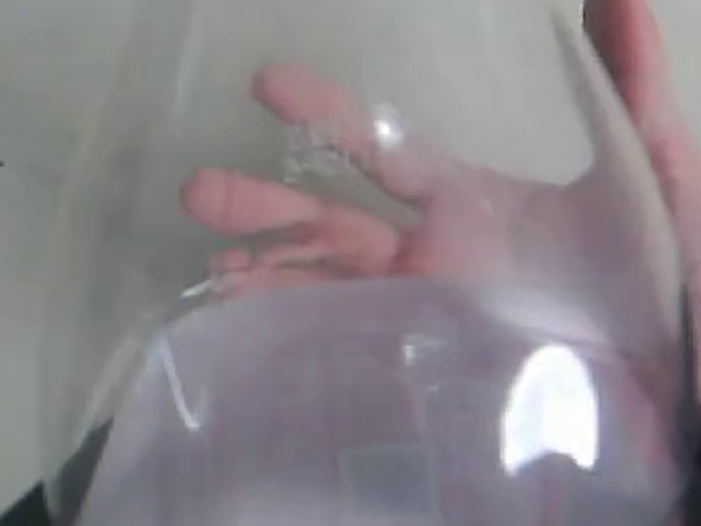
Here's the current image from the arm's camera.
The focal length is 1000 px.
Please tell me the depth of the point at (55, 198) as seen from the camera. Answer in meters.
0.36 m.
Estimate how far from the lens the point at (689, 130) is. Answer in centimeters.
38 cm.
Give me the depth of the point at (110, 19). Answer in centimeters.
36 cm.
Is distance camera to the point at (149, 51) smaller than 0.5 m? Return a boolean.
True
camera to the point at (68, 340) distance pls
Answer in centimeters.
36 cm.
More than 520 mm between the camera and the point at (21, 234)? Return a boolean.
False
